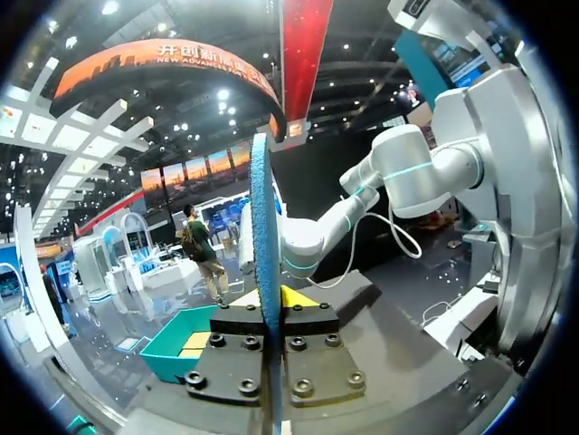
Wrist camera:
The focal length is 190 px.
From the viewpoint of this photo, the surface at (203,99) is 440.8 cm away.
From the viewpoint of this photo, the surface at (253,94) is 442.6 cm away.
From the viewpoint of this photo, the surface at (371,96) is 608.8 cm away.
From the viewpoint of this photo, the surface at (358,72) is 479.9 cm away.
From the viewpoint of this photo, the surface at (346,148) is 225.4 cm away.
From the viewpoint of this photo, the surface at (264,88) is 439.4 cm away.
